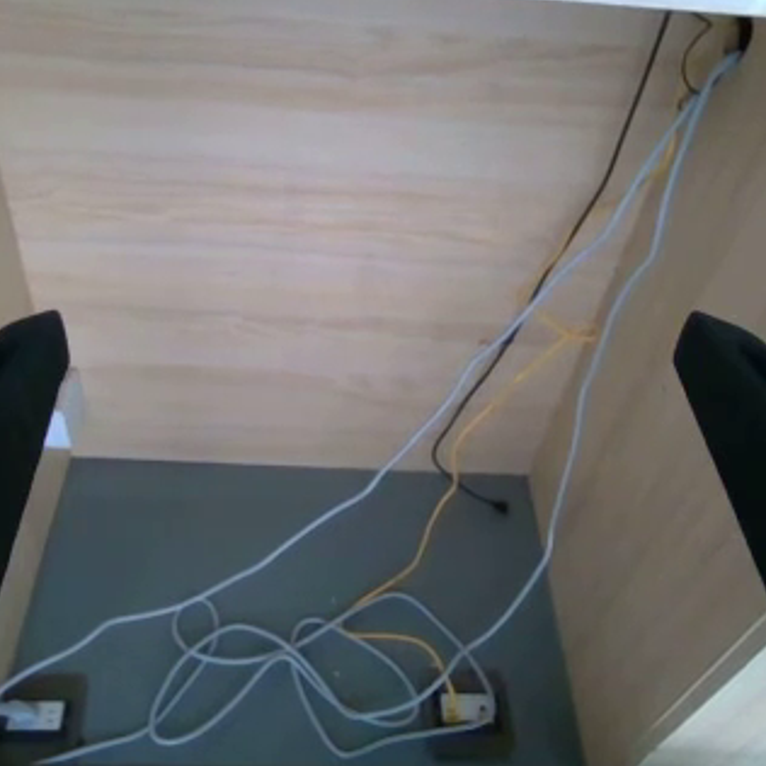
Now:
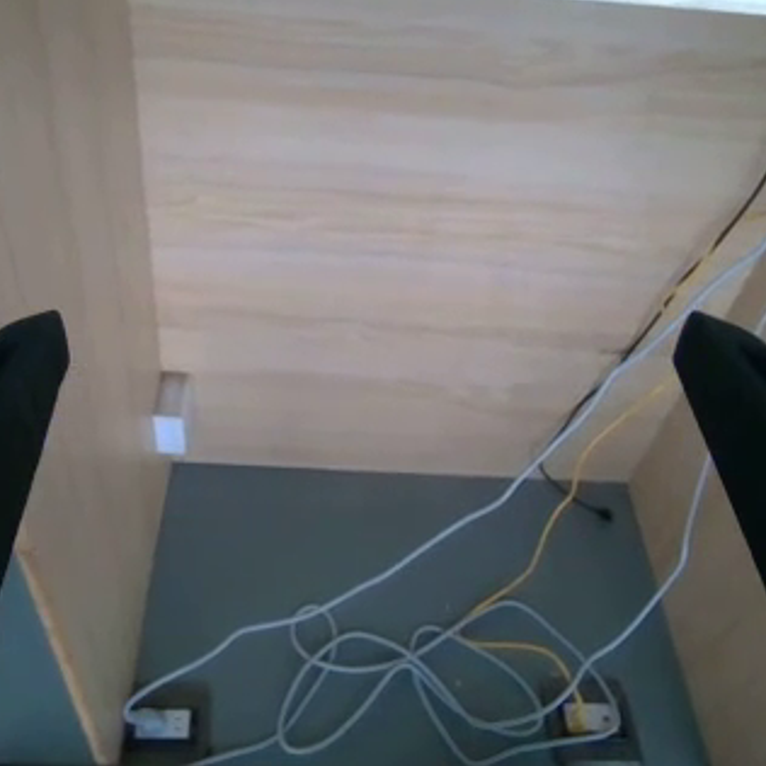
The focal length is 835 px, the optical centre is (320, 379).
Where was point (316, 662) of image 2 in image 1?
[194, 654]
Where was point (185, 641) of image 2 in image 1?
[65, 630]
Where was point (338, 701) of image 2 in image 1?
[212, 693]
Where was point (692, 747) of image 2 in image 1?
[566, 738]
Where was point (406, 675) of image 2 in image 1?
[283, 666]
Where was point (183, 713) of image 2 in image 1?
[56, 705]
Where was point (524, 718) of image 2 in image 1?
[396, 708]
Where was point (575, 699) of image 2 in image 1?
[448, 689]
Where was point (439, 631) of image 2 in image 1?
[322, 623]
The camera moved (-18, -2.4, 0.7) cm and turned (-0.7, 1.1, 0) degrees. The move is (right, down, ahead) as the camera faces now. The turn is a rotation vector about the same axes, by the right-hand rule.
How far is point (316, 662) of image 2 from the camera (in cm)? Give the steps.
Match in image 1: (194, 654)
Lens distortion: small
Corrected for the turn = (194, 654) rotated by (0.7, -1.1, 0) degrees = (178, 644)
Shift in x = 178 - 316 = -138 px
Pixels from centre = 178 - 320 = -142 px
Depth = (focal length * move right - pixels from centre * move ahead) / shift = (835 * (-18) - (-142) * 0.7) / (-138) = (-15030 - (-99.4)) / (-138) = -14930.6 / (-138) = 108.2 cm
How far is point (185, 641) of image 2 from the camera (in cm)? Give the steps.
Match in image 1: (65, 630)
Lens distortion: small
Corrected for the turn = (65, 630) rotated by (0.7, -1.1, 0) degrees = (48, 620)
Shift in x = 48 - 185 = -137 px
Pixels from centre = 48 - 320 = -272 px
Depth = (focal length * move right - pixels from centre * move ahead) / shift = (835 * (-18) - (-272) * 0.7) / (-137) = (-15030 - (-190.4)) / (-137) = -14839.6 / (-137) = 108.3 cm
